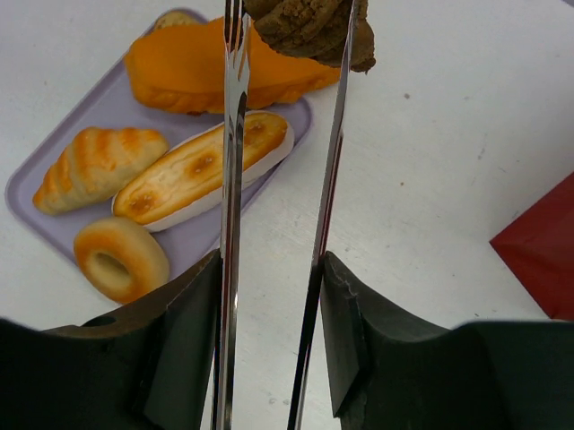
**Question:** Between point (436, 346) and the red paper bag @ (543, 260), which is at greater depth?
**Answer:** red paper bag @ (543, 260)

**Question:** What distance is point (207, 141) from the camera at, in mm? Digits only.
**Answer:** 359

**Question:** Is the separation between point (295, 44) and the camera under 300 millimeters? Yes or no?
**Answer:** yes

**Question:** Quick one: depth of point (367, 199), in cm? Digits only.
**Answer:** 40.7

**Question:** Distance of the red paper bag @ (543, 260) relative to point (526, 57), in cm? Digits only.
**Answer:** 25.6

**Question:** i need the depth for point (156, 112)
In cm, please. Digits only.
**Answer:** 40.1

